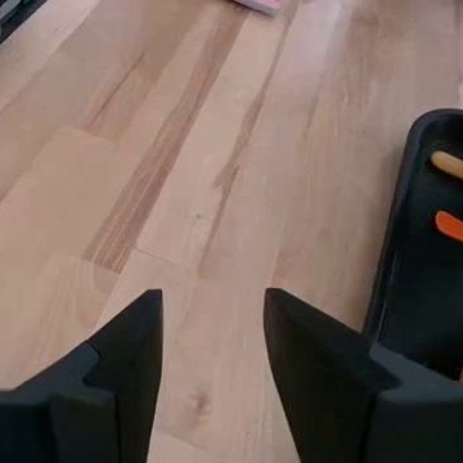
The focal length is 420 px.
Q1. side-to-side offset of the tray @ 448,284 from fingertips
I need it in m. No need to be exact.
A1. The TCP must translate sideways to align with the tray @ 448,284, by 0.18 meters to the right.

Q2. How far forward along the approach axis does the tray @ 448,284 sit relative to the gripper's fingertips, in m? No need to be exact.
A2. The remaining forward travel before the fingers are even with the tray @ 448,284 is 0.17 meters.

